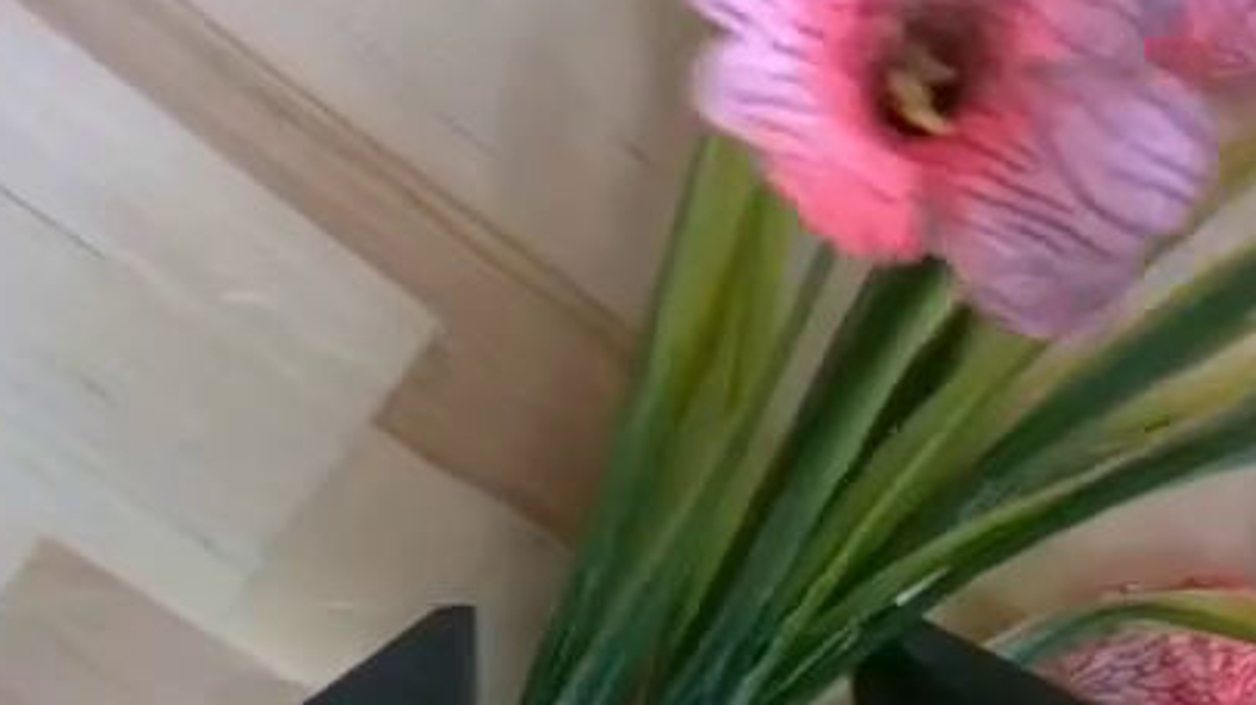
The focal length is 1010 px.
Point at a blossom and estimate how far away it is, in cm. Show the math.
Pixel: (960, 119)
Edges: (737, 137), (1214, 137)
Size in the image = 1214 - 737 = 477 px
Real size ~ 3.4 cm
Depth = focal length * real size / size in the image = 1010 * 3.4 / 477 = 7.2 cm
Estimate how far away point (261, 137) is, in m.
0.099
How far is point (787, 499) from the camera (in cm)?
10.1
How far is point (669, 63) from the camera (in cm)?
10.0
